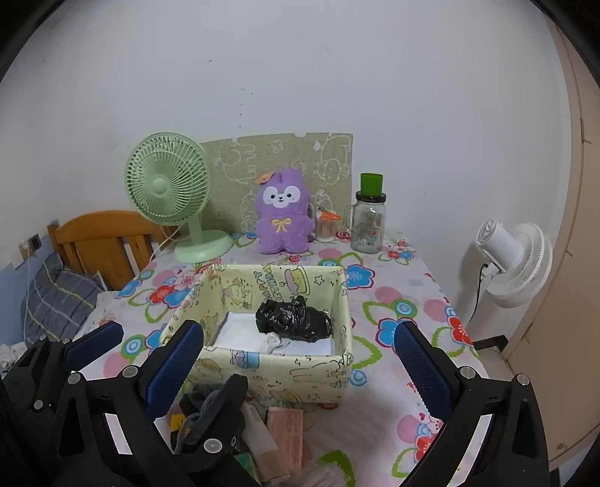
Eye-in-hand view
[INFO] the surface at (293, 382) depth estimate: 20.1 centimeters.
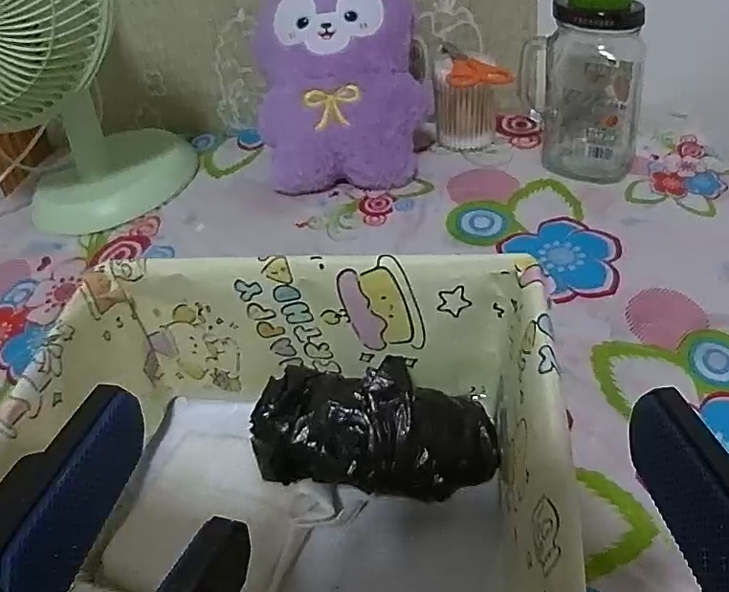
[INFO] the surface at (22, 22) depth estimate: 31.7 centimeters.
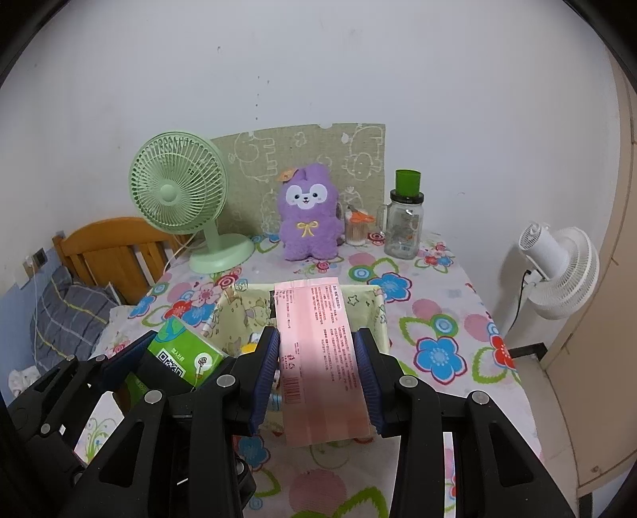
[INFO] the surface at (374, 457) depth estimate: 20.1 centimeters.
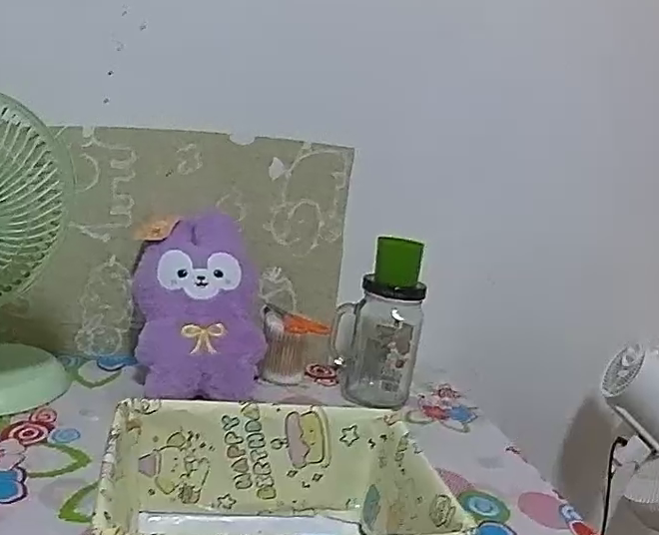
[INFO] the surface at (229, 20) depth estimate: 69.6 centimeters.
